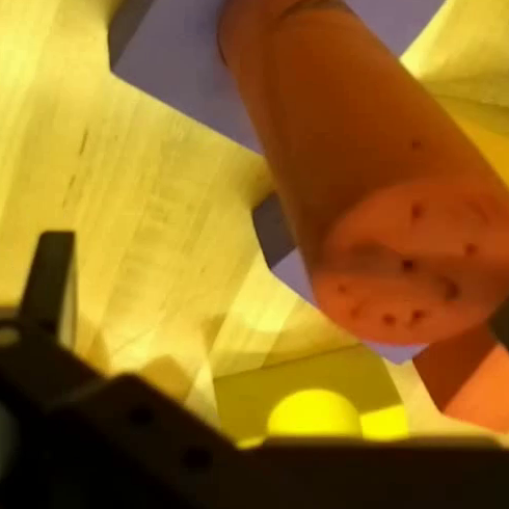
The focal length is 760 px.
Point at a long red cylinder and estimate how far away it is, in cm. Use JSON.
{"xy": [402, 211], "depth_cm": 12.0}
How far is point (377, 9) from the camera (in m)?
0.224
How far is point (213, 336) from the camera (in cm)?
33.7
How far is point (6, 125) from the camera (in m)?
0.277
